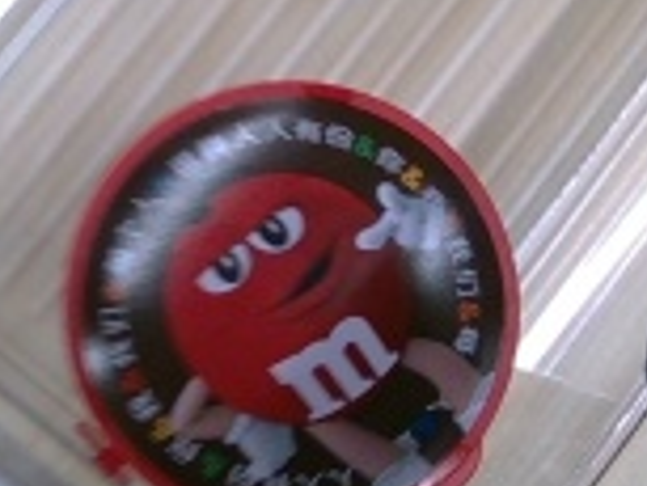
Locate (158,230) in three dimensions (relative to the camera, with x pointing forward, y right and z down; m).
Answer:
(0.126, -0.023, -0.002)

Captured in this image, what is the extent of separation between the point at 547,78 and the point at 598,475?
0.091 meters

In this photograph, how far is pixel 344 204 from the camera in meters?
0.129

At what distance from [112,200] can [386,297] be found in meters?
0.040

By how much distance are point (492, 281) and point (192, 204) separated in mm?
42

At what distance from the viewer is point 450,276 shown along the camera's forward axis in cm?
13.0

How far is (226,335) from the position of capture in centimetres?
12.6

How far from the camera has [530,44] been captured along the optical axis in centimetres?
22.3

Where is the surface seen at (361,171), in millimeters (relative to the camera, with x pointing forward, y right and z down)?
(130, 5, -10)

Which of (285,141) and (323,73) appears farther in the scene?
(323,73)

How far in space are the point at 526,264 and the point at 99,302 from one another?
0.122m

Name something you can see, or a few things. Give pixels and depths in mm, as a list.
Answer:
- round red candy tub (289, 297): 127 mm

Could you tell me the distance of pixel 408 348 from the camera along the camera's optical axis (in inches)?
5.09

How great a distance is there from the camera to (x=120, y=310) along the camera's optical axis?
12.4cm

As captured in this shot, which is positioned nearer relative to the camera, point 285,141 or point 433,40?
point 285,141

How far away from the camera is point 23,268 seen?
0.667 ft

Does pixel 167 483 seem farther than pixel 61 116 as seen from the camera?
No

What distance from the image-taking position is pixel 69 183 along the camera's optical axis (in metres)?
0.206
